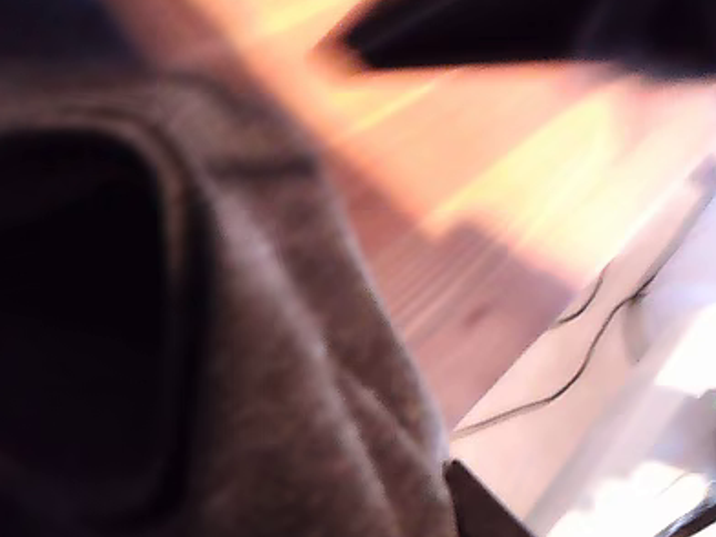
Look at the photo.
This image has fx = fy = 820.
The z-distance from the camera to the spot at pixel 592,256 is 44.0 centimetres.
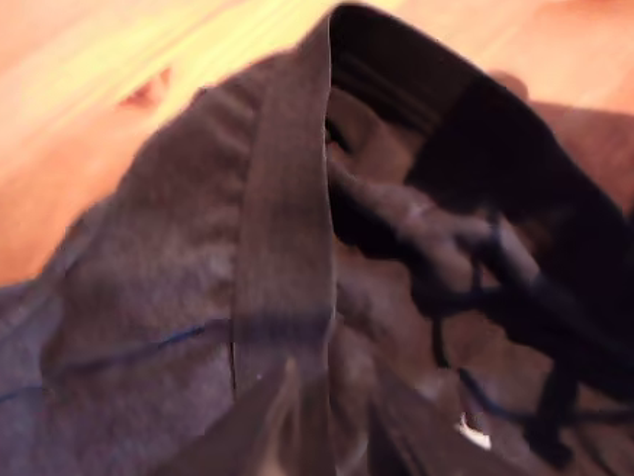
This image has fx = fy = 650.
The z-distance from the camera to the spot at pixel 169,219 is 24.3 centimetres.
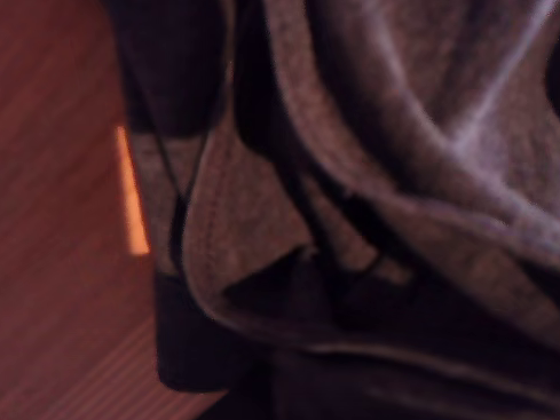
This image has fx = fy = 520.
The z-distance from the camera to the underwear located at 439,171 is 9.3 centimetres.
